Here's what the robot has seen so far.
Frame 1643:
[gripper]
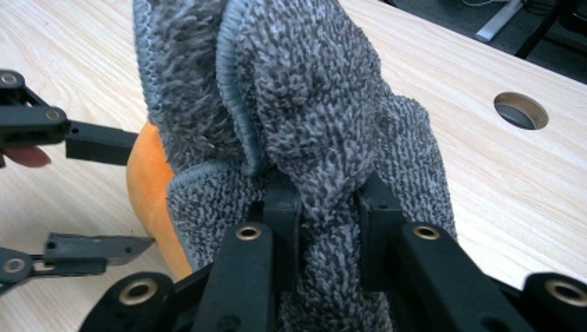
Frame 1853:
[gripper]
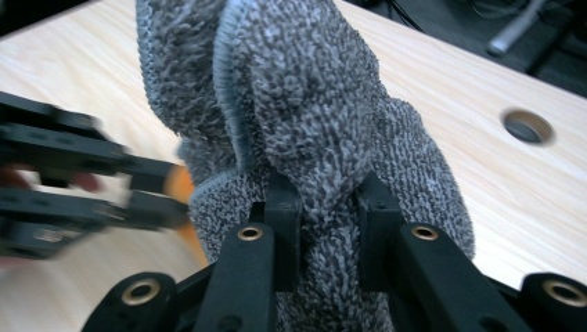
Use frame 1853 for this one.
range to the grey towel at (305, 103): 2.9 inches
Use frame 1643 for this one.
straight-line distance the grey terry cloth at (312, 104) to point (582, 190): 11.3 inches
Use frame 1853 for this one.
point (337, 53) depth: 2.9 inches
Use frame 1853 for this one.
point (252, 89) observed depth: 2.9 inches
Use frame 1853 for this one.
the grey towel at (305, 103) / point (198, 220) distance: 2.0 inches
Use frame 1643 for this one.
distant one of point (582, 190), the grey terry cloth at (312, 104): Point (582, 190)
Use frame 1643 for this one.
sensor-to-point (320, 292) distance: 3.1 inches
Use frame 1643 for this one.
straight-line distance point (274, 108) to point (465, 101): 11.2 inches
